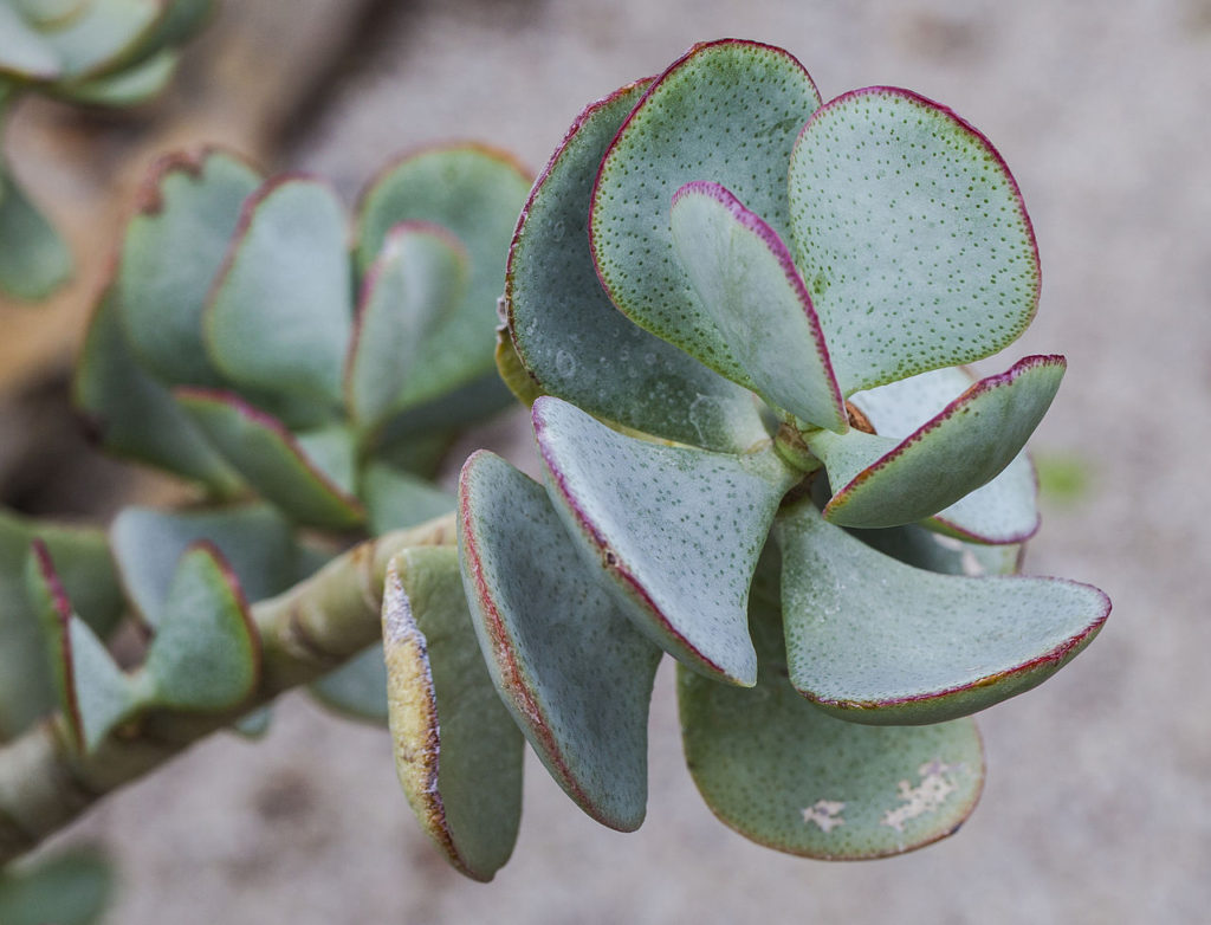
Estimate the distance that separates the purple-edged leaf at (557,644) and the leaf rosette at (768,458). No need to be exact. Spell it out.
Four centimetres.
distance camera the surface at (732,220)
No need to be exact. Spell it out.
Twenty-five centimetres.
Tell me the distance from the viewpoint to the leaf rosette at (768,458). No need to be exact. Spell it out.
Twenty-eight centimetres.
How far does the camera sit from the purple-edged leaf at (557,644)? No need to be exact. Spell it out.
Twenty-six centimetres.
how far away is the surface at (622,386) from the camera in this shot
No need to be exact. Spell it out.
Twenty-nine centimetres.
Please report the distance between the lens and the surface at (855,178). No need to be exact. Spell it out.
Twenty-seven centimetres.
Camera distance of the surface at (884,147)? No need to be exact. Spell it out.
Twenty-seven centimetres.
